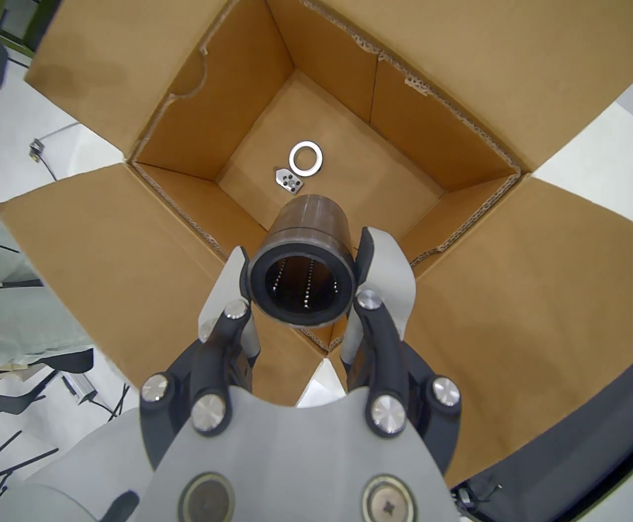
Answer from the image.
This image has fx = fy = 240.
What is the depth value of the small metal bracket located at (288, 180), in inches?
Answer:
14.0in
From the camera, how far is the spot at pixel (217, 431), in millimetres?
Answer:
54mm
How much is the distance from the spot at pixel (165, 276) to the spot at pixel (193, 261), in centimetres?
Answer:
2.7cm
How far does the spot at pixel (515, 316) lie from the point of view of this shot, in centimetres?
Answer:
14.9cm
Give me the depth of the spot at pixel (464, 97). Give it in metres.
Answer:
0.169m
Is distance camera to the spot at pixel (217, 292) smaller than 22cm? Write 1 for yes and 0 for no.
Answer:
1
